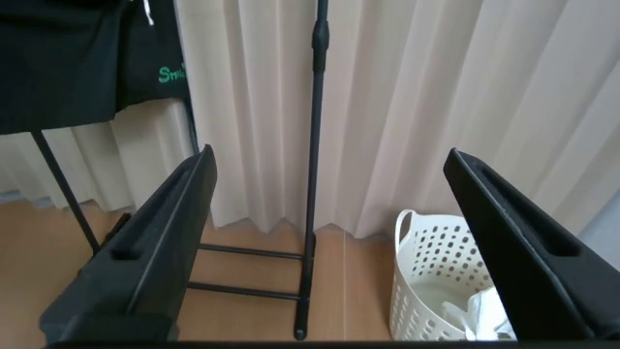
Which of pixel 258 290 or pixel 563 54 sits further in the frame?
pixel 258 290

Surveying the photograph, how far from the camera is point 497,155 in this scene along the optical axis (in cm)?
100.3

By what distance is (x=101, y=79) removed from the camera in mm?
654

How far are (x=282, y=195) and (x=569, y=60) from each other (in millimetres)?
957

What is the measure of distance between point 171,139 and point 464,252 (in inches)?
39.84

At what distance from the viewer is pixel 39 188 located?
1.286m

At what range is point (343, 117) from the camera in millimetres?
1015

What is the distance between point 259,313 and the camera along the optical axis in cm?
102.0

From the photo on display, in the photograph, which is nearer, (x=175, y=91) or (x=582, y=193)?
(x=175, y=91)

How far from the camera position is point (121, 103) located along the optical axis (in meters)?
0.728

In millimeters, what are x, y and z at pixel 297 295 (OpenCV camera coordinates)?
(-44, 400, 1058)

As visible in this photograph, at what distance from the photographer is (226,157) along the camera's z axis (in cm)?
108.5

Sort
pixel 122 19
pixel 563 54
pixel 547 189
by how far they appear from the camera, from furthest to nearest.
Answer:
pixel 547 189 > pixel 563 54 > pixel 122 19

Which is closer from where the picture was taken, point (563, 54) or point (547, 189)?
point (563, 54)

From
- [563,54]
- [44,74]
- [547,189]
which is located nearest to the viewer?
[44,74]

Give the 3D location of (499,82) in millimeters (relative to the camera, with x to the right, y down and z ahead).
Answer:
(518, -255, 869)

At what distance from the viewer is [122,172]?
119.2cm

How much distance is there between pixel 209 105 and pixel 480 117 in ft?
2.648

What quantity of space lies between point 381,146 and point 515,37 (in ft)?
1.446

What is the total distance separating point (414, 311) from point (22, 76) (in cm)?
91.9

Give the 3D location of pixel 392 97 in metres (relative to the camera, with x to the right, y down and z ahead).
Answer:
(0.229, -0.218, 0.888)

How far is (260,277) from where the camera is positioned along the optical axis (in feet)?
3.693

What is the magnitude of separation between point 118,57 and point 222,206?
63.9 cm
